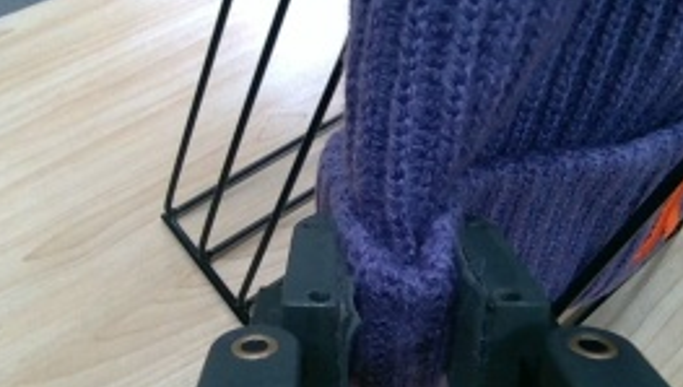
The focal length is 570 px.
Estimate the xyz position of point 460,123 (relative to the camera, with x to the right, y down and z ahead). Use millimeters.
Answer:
(16, -9, 78)

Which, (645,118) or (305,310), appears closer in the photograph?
(305,310)

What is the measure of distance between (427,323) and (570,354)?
2.4 centimetres

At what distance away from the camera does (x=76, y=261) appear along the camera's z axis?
9.90 inches

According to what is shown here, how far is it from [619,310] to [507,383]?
201 millimetres

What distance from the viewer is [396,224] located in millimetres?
85

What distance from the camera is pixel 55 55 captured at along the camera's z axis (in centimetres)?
33.5

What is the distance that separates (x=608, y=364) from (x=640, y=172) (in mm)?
53

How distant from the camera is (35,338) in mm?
228

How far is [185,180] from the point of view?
282 millimetres

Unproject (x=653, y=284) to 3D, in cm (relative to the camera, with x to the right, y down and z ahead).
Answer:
(14.1, 4.1, 25.4)

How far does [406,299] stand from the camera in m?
0.082

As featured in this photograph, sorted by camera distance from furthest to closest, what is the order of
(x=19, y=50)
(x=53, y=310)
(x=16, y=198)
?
(x=19, y=50)
(x=16, y=198)
(x=53, y=310)

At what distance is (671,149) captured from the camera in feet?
0.346

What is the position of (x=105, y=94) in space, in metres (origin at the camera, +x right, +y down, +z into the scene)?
(-0.133, -0.055, 0.317)

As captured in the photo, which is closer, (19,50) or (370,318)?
(370,318)

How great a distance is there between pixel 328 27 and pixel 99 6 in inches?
5.82

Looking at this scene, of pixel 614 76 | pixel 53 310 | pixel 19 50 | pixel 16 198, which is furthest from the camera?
pixel 19 50

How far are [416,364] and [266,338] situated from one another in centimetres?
3.1

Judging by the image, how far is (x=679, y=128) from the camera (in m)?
0.107

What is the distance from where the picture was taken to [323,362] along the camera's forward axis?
2.89 inches

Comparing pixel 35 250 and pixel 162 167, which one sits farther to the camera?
pixel 162 167
